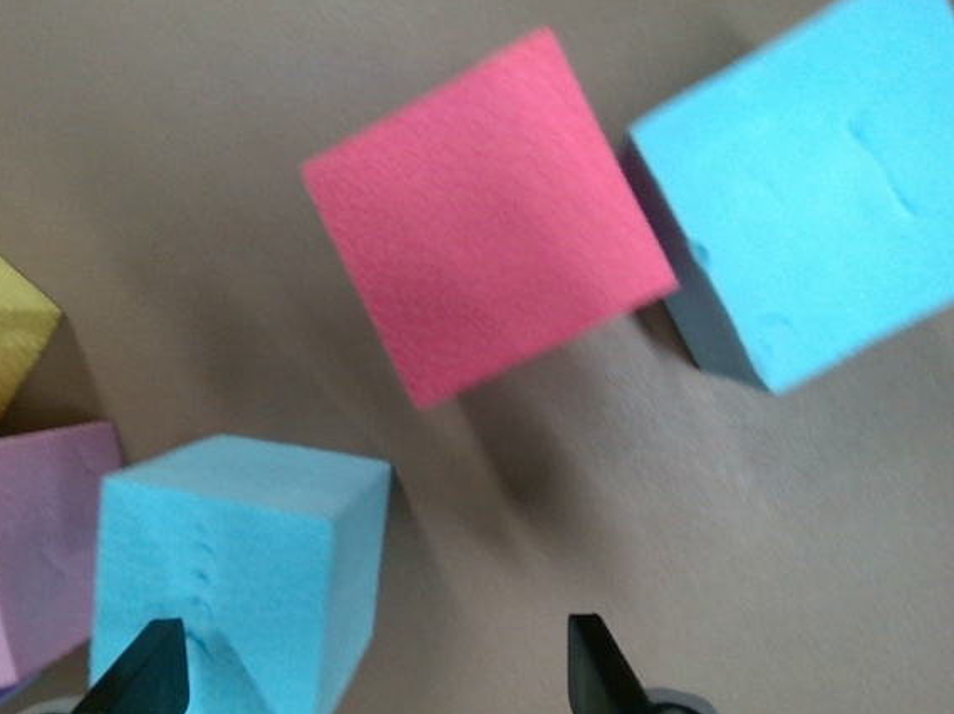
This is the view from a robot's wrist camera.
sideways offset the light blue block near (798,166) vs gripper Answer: 8.2 cm to the right.
